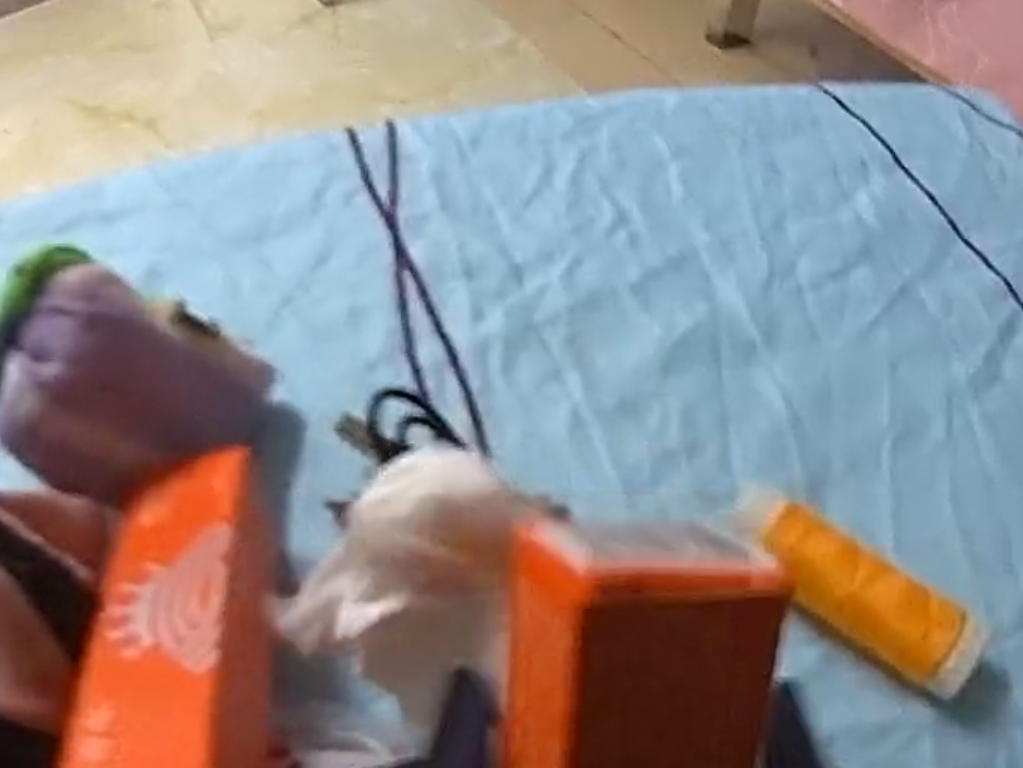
Counting pixel rows from the top of the image, which of the purple plush or the orange tube has the lower row index?
Answer: The purple plush.
If the robot visits the purple plush first and then the orange tube, which way does it travel between them, right or left?
Answer: Right.
Which way would a fan aimed from the purple plush at the orange tube push the air, left or right as seen by the camera?
Answer: Right.
With y measured downward from the top of the image, whose center has the lower y number, the orange tube or the purple plush?
Answer: The purple plush.
